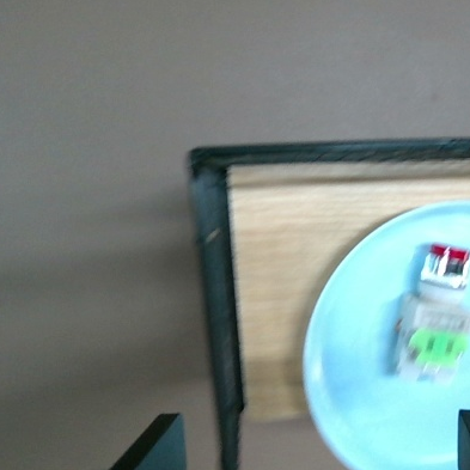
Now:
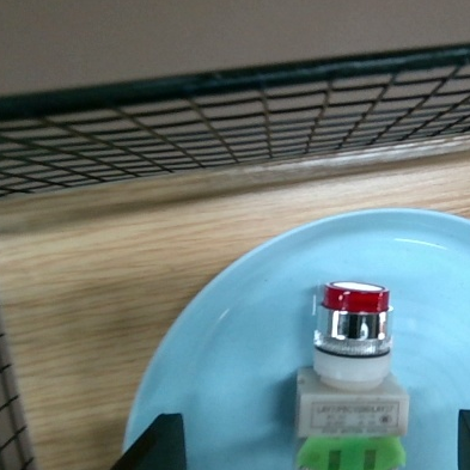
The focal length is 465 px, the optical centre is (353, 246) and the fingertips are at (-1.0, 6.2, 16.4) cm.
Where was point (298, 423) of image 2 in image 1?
[411, 321]
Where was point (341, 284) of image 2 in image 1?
[441, 244]
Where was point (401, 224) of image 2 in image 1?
out of view
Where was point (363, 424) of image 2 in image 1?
[449, 325]
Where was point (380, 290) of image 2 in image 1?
[466, 250]
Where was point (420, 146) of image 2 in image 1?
out of view
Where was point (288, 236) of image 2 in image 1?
[415, 212]
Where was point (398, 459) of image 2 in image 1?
[466, 349]
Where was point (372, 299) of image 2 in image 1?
[461, 255]
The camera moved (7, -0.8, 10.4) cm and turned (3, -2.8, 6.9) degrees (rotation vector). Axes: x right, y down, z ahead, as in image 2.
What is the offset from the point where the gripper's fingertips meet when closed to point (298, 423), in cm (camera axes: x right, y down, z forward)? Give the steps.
In image 1: (411, 321)
Lens distortion: small
Corrected for the turn = (411, 321) rotated by (-3, 2.8, -6.9) degrees = (445, 338)
Disparity in x = 445 - 298 = 147 px
Pixels from centre = 445 - 353 = 92 px
Depth = (focal length * move right - pixels from centre * move ahead) / disparity = (465 * 7 - 92 * 10.4) / 147 = (3255 - 956.8) / 147 = 2298.2 / 147 = 15.6 cm
Right of the camera = (x - centre x) * depth / focal length = (298 - 353) * 15.6 / 465 = -1.8 cm
Down from the camera = (y - centre y) * depth / focal length = (423 - 246) * 15.6 / 465 = 5.9 cm
From the fingertips = (right, down, depth) - fingertips = (-1.8, 5.9, 15.6) - (-1.0, 6.2, 16.4) = (-0.8, -0.3, -0.8) cm
Is that point where the fingertips would close? yes
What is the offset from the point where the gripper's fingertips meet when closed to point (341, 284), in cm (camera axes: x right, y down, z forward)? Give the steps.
In image 1: (441, 244)
Lens distortion: small
Corrected for the turn = (441, 244) rotated by (-3, 2.8, -6.9) degrees = (465, 256)
Disparity in x = 465 - 341 = 124 px
Pixels from centre = 465 - 353 = 112 px
Depth = (focal length * move right - pixels from centre * move ahead) / disparity = (465 * 7 - 112 * 10.4) / 124 = (3255 - 1164.8) / 124 = 2090.2 / 124 = 16.9 cm
Right of the camera = (x - centre x) * depth / focal length = (341 - 353) * 16.9 / 465 = -0.4 cm
Down from the camera = (y - centre y) * depth / focal length = (284 - 246) * 16.9 / 465 = 1.4 cm
From the fingertips = (right, down, depth) - fingertips = (-0.4, 1.4, 16.9) - (-1.0, 6.2, 16.4) = (0.6, -4.8, 0.5) cm
Is that point where the fingertips would close? no
